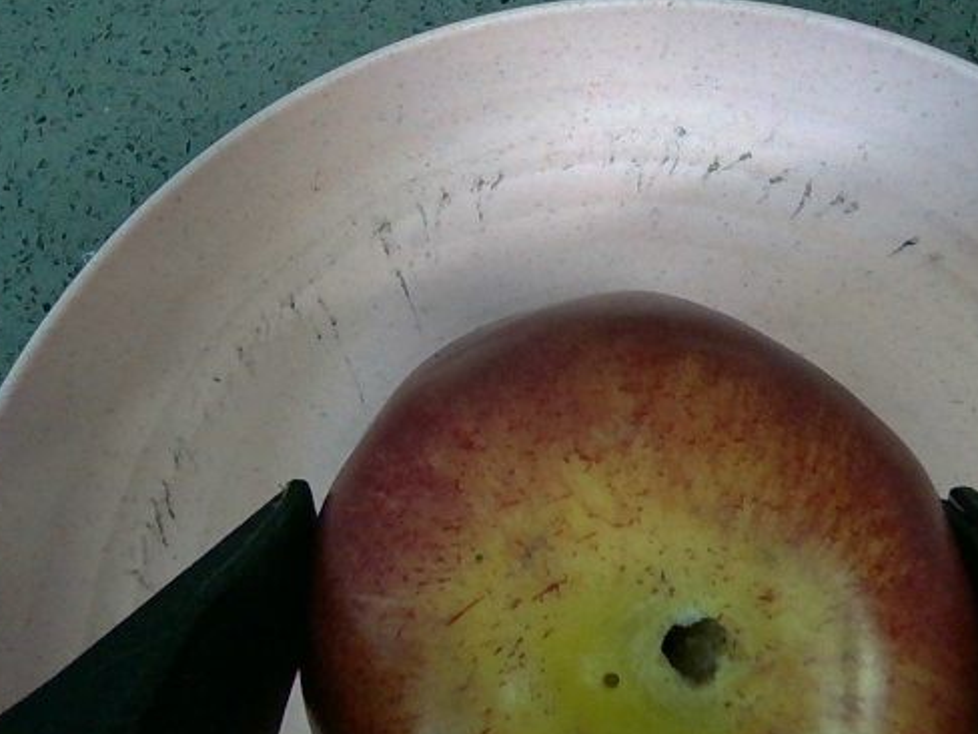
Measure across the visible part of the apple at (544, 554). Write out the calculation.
True size ≈ 6.4 cm
Opposite edges: (317, 554), (956, 554)
Size in the image = 956 − 317 = 639 px
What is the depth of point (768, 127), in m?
0.157
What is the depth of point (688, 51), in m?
0.152
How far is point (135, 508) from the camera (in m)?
0.143
